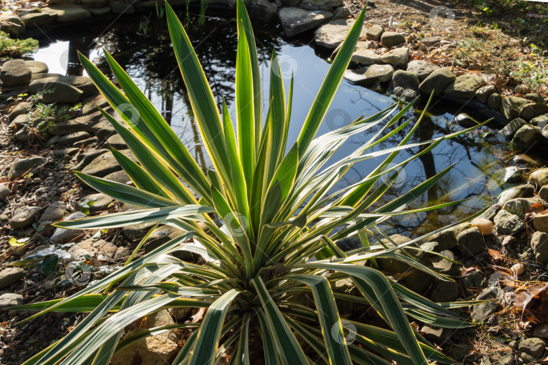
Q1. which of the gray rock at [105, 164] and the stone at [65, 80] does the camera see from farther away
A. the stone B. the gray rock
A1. A

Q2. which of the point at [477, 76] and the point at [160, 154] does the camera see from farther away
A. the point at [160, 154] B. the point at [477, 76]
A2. B

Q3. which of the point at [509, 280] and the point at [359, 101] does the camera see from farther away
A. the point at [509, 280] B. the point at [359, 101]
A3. B

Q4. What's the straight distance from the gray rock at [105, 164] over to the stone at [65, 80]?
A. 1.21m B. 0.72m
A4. B

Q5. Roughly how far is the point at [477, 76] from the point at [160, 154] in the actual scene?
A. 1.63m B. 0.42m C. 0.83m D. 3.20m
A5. A

